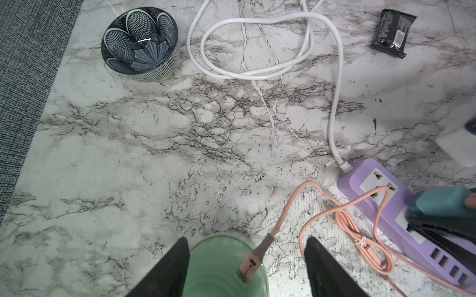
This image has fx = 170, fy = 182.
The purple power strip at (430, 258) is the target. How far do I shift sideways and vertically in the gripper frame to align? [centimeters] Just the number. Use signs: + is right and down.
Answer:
[+20.1, +8.9]
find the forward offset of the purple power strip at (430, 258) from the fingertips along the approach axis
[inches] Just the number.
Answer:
1.9
